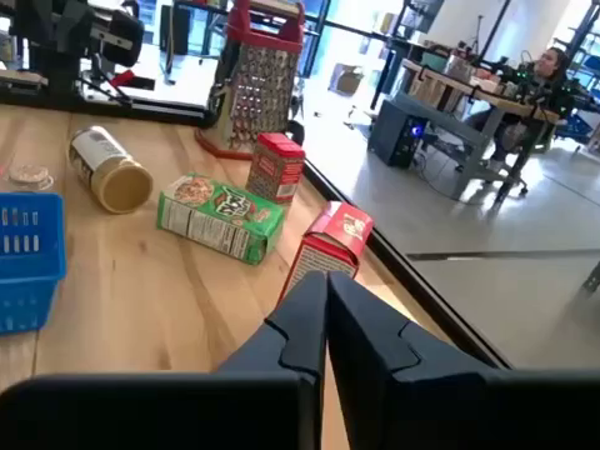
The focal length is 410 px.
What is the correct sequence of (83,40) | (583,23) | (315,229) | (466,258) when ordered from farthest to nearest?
(583,23) > (466,258) > (83,40) > (315,229)

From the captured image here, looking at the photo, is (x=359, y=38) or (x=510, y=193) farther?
(x=359, y=38)

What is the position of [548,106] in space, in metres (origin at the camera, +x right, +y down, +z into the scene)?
(1.913, -0.910, 3.122)

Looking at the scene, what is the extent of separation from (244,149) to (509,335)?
5.932 feet

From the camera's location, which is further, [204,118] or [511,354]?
[511,354]

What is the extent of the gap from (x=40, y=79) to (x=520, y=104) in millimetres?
3149

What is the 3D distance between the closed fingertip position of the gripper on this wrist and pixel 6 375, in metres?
0.26

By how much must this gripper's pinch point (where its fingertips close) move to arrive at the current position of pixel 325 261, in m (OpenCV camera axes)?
(0.007, 0.006, 0.155)

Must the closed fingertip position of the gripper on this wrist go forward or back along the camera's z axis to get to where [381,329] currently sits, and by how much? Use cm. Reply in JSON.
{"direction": "back", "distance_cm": 3.8}

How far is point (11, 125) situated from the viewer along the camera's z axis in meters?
0.56

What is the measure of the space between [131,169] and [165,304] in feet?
0.52

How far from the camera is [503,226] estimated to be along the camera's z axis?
306.0 cm

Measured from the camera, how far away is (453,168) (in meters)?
3.50

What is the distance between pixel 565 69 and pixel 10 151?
140.30 inches

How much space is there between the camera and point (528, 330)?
2.04 m

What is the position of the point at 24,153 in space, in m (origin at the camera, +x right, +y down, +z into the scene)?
(-0.345, -0.090, 0.500)

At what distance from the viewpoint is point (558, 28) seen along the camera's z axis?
11.671 feet

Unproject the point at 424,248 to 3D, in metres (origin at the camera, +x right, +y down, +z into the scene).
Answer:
(0.752, 0.140, 2.473)

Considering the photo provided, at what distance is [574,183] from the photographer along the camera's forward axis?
427.2 cm

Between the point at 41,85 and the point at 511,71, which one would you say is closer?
the point at 41,85

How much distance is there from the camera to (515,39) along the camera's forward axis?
3.61 m

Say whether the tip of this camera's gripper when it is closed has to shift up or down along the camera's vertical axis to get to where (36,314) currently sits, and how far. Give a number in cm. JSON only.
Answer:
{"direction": "down", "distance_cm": 4.5}

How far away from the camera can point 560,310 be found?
7.479 ft

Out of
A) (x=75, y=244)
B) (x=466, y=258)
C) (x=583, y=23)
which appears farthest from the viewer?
(x=583, y=23)

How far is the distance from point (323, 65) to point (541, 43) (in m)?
2.18

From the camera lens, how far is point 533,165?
4542 millimetres

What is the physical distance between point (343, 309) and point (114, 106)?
2.313 feet
